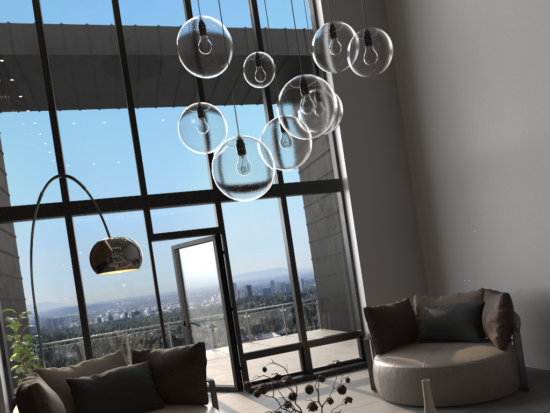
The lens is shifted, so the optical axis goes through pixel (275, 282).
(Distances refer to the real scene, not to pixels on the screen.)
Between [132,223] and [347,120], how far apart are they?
305cm

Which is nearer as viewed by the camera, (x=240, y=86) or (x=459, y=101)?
(x=459, y=101)

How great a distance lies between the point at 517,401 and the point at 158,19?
5.75 meters

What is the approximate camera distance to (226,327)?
5.85 metres

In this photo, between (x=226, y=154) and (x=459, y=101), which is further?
(x=459, y=101)

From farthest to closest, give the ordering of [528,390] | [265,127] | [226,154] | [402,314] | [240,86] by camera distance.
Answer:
1. [240,86]
2. [402,314]
3. [528,390]
4. [265,127]
5. [226,154]

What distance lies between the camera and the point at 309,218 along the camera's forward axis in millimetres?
6241

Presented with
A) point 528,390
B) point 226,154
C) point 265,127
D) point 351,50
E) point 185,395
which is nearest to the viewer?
point 226,154

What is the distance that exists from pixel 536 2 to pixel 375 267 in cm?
321

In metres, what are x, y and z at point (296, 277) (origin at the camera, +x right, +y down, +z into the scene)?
(0.27, -0.08, 6.04)

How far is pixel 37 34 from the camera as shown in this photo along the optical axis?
5.25 metres

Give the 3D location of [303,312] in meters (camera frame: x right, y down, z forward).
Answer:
(0.36, 0.38, 6.05)

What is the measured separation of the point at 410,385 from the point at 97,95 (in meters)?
4.71

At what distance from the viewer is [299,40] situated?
6306 mm

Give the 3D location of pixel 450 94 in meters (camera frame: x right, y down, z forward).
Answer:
(2.05, -2.19, 5.47)

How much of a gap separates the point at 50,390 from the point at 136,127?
137 inches

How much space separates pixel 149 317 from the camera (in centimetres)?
558

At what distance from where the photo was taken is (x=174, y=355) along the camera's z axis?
153 inches

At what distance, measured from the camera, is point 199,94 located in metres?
5.76

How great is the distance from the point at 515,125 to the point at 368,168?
1.94 m

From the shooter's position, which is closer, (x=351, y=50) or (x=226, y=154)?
(x=226, y=154)

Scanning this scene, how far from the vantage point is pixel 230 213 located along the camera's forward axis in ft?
19.4

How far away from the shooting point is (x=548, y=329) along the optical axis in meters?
4.65
